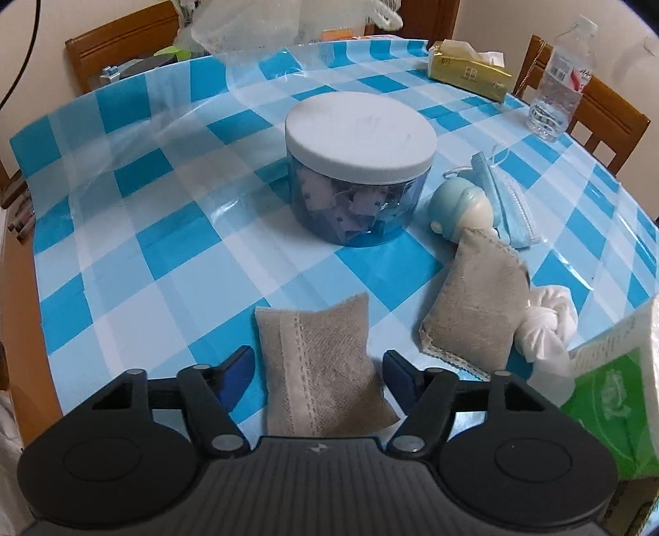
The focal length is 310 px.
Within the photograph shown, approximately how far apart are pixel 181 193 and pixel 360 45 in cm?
41.0

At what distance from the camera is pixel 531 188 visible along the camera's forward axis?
0.853 feet

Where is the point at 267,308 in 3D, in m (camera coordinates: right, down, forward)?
(-0.030, 0.014, 0.174)

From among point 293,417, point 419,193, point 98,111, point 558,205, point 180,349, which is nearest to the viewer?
point 293,417

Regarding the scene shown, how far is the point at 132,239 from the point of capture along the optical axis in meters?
0.206

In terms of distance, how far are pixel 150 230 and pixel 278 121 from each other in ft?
0.570

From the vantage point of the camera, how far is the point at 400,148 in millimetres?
158

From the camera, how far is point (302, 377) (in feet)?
0.500

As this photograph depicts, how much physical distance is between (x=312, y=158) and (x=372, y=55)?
439mm

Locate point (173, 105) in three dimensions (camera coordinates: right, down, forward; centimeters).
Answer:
(-16.5, -20.0, 27.5)

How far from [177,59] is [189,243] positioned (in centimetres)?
23.8

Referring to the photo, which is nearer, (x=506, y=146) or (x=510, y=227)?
(x=510, y=227)

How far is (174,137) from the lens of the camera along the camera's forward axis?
0.908 feet

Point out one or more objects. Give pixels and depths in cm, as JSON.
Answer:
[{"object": "grey sachet", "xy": [321, 371], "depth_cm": 15.4}, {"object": "toy", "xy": [459, 208], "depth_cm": 18.1}, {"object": "jar", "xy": [361, 165], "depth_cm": 14.8}, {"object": "desk", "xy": [124, 231], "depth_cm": 20.9}]

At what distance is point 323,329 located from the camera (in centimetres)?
15.8

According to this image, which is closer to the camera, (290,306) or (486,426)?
(486,426)

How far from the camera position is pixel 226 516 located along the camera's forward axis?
0.127 ft

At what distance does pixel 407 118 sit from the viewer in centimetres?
17.7
